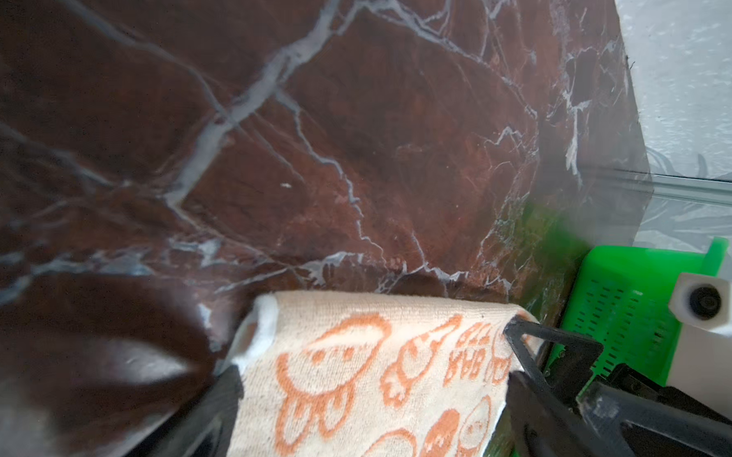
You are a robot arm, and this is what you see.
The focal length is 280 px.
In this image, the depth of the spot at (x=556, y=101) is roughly 0.190 m.
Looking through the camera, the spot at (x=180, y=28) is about 0.068 m away.
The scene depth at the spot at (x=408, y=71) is 0.110 m.
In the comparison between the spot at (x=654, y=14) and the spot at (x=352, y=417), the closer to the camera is the spot at (x=352, y=417).
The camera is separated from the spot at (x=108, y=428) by 0.081 m.
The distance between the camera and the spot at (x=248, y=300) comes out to 0.096 m.
